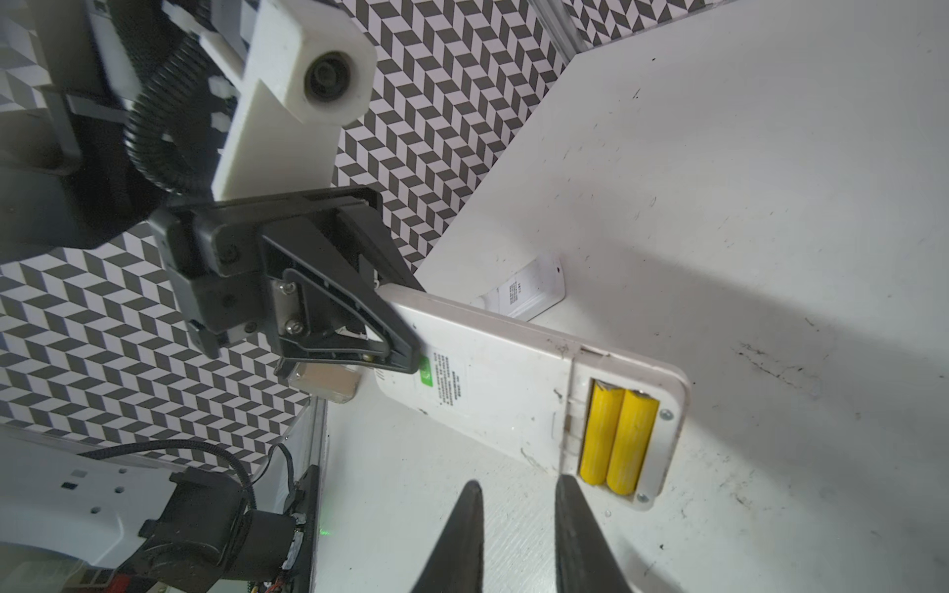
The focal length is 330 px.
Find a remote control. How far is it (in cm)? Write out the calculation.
Location: (503, 391)
Edges: (420, 362), (675, 443)
Span in the image = √((675 − 420)² + (443 − 362)²) = 268 px
Real span ≈ 10.0 cm
Depth = focal length × real span / span in the image = 330 × 10.0 / 268 = 12.3 cm
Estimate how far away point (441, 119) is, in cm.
58.5
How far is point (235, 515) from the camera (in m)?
0.345
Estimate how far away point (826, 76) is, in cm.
22.0
